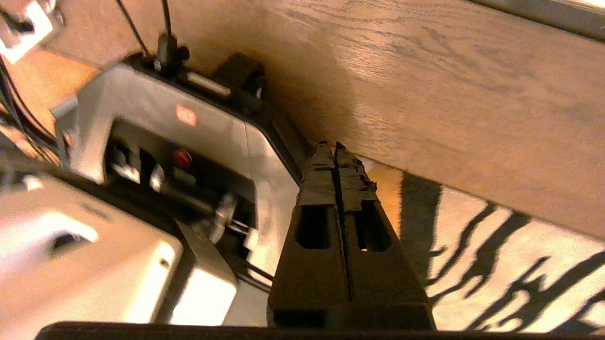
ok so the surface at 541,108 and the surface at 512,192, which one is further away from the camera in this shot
Of the surface at 541,108 and the surface at 512,192, the camera is farther from the surface at 512,192.
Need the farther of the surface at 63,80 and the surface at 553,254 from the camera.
Seen from the camera, of the surface at 63,80 and the surface at 553,254 the further one is the surface at 63,80.
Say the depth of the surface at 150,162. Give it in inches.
Along the camera's viewing axis, the surface at 150,162 is 22.5 inches out.
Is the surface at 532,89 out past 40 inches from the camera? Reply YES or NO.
NO
